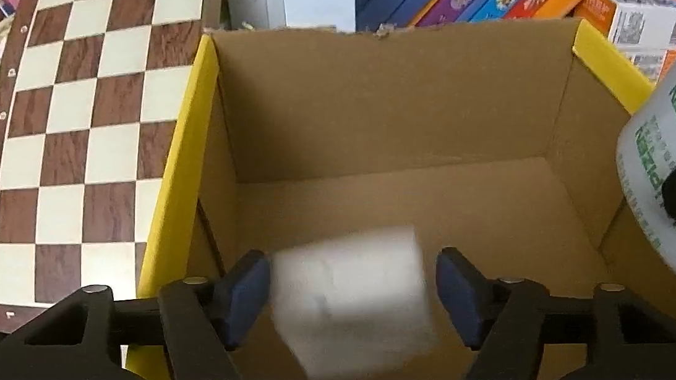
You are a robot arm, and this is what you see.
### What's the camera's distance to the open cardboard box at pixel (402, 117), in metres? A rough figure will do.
roughly 0.30 metres

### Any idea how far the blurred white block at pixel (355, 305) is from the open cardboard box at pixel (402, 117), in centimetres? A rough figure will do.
roughly 12 centimetres

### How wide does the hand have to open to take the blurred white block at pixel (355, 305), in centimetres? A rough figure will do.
roughly 9 centimetres

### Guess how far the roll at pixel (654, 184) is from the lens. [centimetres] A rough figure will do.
roughly 11 centimetres

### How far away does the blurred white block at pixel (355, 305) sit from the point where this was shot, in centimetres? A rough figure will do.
roughly 25 centimetres

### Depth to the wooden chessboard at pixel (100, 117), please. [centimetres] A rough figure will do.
roughly 22 centimetres

